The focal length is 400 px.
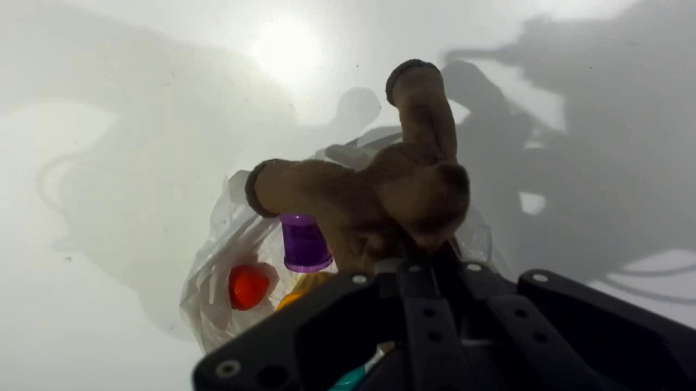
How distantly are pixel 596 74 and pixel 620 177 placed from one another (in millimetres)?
91

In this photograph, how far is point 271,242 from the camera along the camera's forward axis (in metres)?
0.393

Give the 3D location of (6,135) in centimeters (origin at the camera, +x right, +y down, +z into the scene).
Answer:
(-34.5, -6.3, 40.2)

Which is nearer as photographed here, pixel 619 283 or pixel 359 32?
pixel 359 32

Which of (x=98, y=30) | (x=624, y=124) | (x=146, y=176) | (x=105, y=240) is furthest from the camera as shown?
(x=105, y=240)

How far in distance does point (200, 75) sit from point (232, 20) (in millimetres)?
56

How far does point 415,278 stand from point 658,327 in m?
0.061

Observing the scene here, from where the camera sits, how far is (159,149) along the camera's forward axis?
15.06 inches

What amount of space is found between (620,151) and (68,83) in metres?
0.494

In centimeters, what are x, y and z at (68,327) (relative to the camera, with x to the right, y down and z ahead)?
(-33.9, 15.5, 48.1)

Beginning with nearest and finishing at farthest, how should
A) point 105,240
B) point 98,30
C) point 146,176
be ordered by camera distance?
point 98,30 < point 146,176 < point 105,240

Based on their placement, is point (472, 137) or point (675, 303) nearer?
point (472, 137)

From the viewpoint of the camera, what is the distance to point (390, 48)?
1.070ft

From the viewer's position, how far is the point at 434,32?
0.318 metres

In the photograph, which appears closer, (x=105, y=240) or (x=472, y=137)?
(x=472, y=137)

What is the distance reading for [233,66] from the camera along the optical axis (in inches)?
13.69

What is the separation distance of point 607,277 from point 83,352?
591mm

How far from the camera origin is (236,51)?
34.3cm

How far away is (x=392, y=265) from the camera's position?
0.139 metres

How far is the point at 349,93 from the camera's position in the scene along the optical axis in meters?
0.342

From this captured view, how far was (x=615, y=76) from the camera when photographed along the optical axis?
31.2cm

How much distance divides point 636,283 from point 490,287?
0.339 m

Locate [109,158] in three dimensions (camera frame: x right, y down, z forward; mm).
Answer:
(-237, -39, 393)
